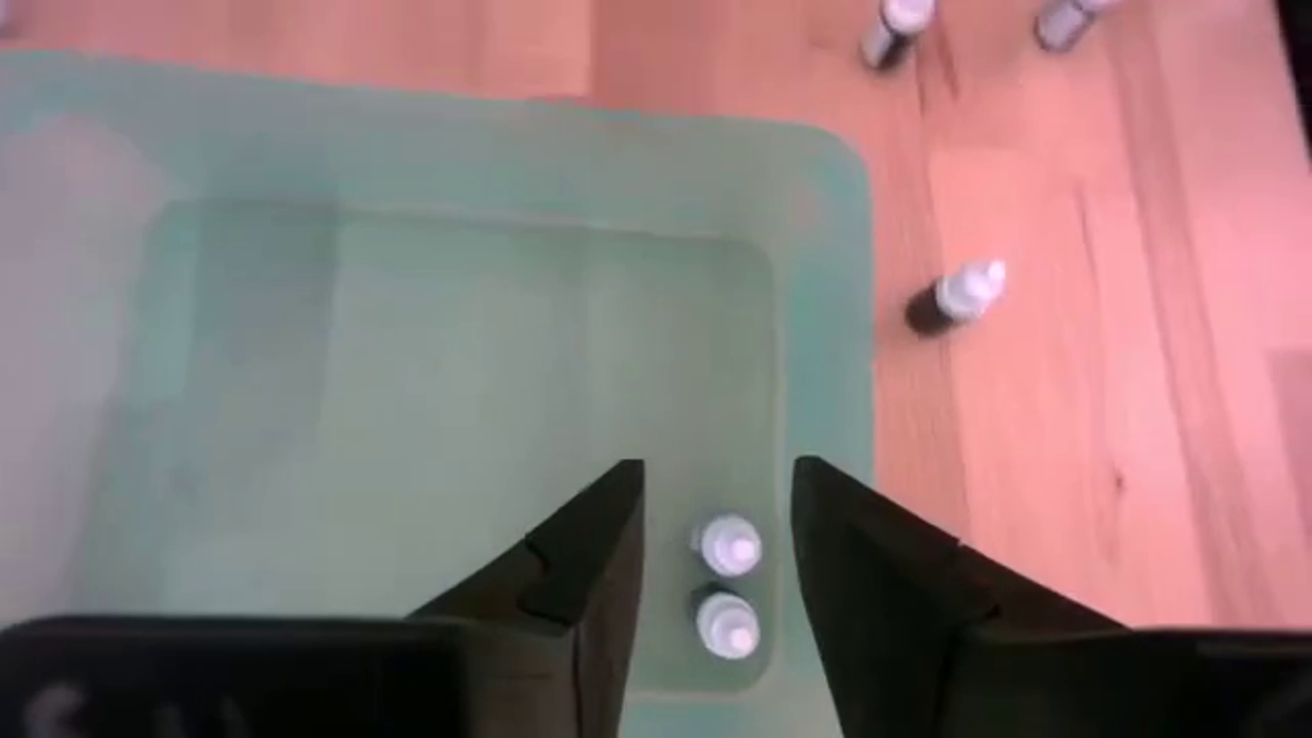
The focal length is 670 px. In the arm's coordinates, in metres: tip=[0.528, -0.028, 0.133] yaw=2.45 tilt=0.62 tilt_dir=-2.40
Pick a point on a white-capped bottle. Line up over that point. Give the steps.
White-capped bottle: at (726, 540)
Spot straight below the gripper: (656, 528)
Gap right in the image ~ 0.022 m
Gap up in the image ~ -0.005 m
Image right, in the arm's axes = (cos(yaw), sin(yaw)) = (cos(2.45), sin(2.45)) = (-0.770, 0.638)
Image up, in the arm's axes = (-sin(yaw), cos(yaw)) = (-0.638, -0.770)
Move = gap right * image right + gap up * image up = 0.022 * (-0.770, 0.638) + (-0.005) * (-0.638, -0.770) = (-0.014, 0.018) m
New position = tip + move = (0.528, -0.028) + (-0.014, 0.018) = (0.514, -0.010) m
Distance to move = sqrt((-0.014)**2 + 0.018**2) = 0.023 m
Lined up already (within 0.02 m)? 0.023 >= 0.02, so no
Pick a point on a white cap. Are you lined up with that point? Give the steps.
White cap: at (968, 290)
Spot straight below the gripper: (656, 528)
Gap right in the image ~ 0.105 m
Gap up in the image ~ 0.078 m
Image right, in the arm's axes = (cos(yaw), sin(yaw)) = (cos(2.45), sin(2.45)) = (-0.770, 0.638)
Image up, in the arm's axes = (-sin(yaw), cos(yaw)) = (-0.638, -0.770)
Move = gap right * image right + gap up * image up = 0.105 * (-0.770, 0.638) + 0.078 * (-0.638, -0.770) = (-0.131, 0.007) m
New position = tip + move = (0.528, -0.028) + (-0.131, 0.007) = (0.397, -0.021) m
Distance to move = sqrt((-0.131)**2 + 0.007**2) = 0.131 m
Lined up (within 0.02 m)? 0.131 >= 0.02, so no
